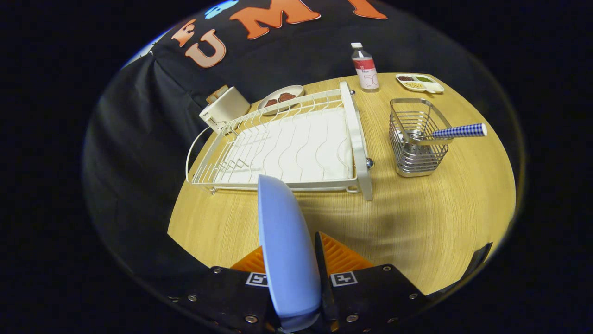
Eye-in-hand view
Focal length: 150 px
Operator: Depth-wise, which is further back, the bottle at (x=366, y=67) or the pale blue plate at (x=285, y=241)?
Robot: The bottle
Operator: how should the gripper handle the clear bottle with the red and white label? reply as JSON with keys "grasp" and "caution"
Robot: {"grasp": "close around the body from the side, keeping the bottle upright", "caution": "use moderate force so it doesn't get crushed or tipped over"}
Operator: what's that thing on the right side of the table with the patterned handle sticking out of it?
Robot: It's a metal wire basket, like a cutlery holder.
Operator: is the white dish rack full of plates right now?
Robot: No, the rack looks empty.
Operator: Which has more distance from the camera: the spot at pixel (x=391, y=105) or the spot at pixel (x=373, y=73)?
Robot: The spot at pixel (x=373, y=73)
